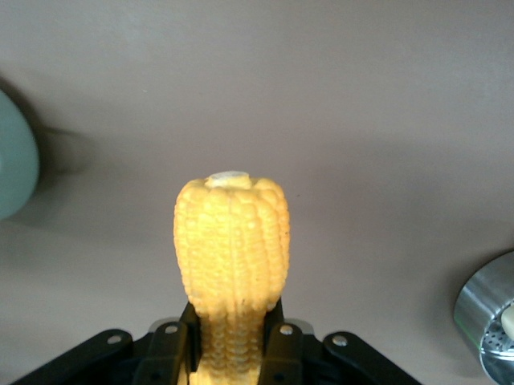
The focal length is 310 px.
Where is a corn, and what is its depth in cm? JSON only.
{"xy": [230, 228], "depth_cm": 11.3}
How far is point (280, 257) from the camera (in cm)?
12.3
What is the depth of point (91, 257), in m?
0.553
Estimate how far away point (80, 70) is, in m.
0.441
